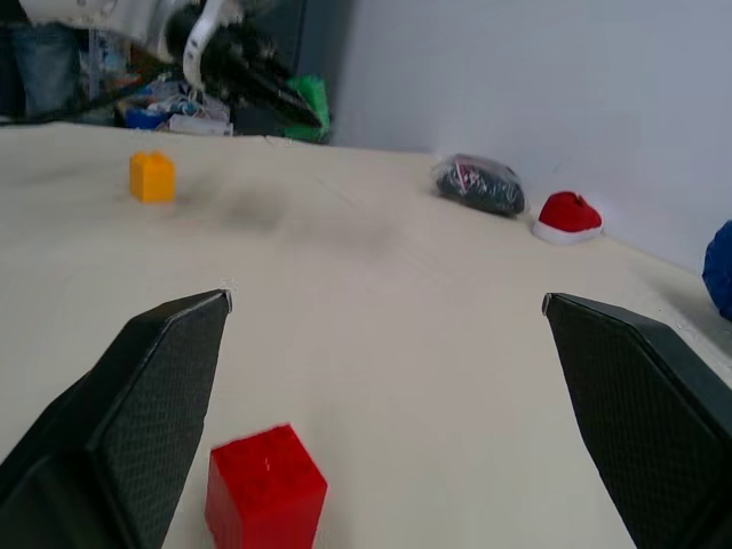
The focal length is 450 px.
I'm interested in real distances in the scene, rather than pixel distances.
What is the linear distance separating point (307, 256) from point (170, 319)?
1.029ft

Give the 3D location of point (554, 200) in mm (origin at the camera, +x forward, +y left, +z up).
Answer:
(613, -264, 98)

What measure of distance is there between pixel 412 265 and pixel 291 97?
0.585 ft

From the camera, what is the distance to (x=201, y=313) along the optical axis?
0.08m

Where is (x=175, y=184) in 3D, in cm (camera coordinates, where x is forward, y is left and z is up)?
(47.0, 19.2, 9.2)

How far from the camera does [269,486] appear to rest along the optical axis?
0.14m

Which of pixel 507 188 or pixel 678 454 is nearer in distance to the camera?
pixel 678 454

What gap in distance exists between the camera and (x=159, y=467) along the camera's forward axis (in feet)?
0.22

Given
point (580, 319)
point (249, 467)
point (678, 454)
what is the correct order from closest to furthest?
point (678, 454) → point (580, 319) → point (249, 467)

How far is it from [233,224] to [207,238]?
0.04 m

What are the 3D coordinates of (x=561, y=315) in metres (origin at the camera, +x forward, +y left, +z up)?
(0.095, -0.042, -0.009)

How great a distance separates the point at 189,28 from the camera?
32.8 centimetres

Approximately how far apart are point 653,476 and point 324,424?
0.17 meters

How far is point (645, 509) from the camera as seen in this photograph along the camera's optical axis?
0.07 m

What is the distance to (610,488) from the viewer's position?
0.248 feet

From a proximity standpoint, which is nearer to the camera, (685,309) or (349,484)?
(349,484)

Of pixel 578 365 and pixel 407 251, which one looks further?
pixel 407 251

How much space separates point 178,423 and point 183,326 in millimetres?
16

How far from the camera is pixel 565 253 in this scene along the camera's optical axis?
57.2 cm

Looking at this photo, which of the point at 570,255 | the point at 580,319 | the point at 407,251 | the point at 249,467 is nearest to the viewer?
the point at 580,319

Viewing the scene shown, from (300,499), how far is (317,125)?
11.34 inches

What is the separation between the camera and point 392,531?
6.95 inches

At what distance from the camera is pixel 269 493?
0.14 m
